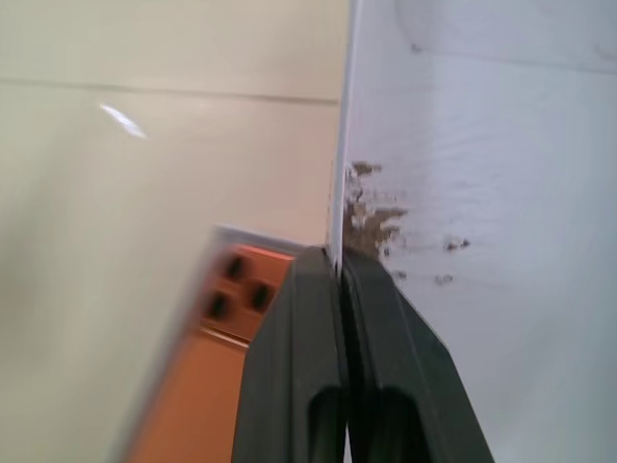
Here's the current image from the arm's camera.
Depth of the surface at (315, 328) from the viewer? 6.6 cm
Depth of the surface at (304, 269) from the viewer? 7.9 cm
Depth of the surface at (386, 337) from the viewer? 6.5 cm
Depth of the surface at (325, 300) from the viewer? 7.1 cm
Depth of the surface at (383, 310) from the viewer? 6.9 cm
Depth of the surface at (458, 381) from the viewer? 6.4 cm
